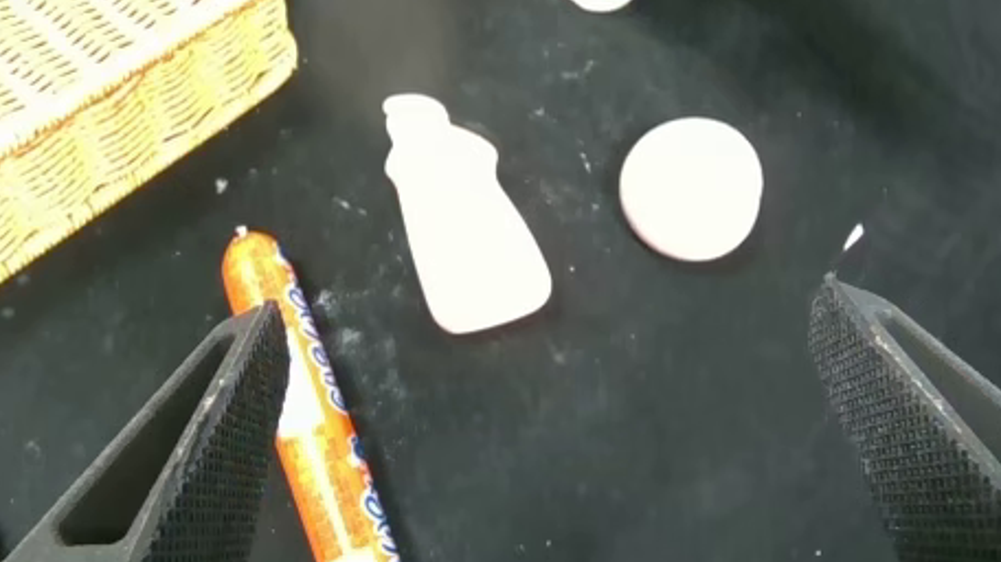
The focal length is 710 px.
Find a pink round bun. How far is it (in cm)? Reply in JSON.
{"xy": [692, 187], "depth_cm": 33.1}
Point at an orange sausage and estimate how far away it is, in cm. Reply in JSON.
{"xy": [310, 462], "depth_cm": 26.3}
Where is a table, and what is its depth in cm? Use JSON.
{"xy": [547, 385], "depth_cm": 31.4}
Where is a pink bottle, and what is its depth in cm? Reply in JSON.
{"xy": [462, 231], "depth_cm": 30.8}
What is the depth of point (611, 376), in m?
0.321
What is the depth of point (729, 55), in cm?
40.6
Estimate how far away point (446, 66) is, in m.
0.371
